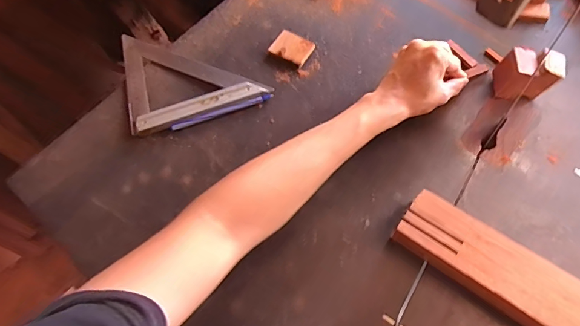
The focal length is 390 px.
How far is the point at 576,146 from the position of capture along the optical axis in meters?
0.442

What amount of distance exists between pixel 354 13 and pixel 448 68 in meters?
0.191

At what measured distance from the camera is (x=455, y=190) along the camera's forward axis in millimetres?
451

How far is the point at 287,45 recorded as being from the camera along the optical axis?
0.564m

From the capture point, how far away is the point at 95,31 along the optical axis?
1.308 meters

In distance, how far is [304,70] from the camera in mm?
553

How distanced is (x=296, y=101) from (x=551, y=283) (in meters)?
0.364

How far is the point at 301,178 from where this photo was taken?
409 millimetres

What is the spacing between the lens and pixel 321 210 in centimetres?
46.4

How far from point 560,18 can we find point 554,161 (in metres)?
0.241

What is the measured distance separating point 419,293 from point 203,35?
469 mm

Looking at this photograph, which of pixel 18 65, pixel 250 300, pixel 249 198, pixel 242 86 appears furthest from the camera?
pixel 18 65

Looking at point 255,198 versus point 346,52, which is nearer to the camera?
point 255,198

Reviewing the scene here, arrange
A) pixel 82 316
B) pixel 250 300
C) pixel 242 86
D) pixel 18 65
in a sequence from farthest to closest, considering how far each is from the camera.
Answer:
pixel 18 65 → pixel 242 86 → pixel 250 300 → pixel 82 316

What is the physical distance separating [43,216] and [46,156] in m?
0.076

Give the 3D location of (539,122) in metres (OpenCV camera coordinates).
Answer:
(0.324, -0.052, 0.463)

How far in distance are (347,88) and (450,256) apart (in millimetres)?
264

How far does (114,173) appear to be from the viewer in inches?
20.79

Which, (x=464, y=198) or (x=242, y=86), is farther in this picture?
(x=242, y=86)

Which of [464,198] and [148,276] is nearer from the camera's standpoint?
[148,276]

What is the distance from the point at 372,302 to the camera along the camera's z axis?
16.73 inches

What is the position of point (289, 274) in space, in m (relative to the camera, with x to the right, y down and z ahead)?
(0.003, 0.123, 0.446)

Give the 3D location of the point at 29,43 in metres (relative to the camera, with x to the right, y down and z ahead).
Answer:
(-0.757, -0.361, 1.266)
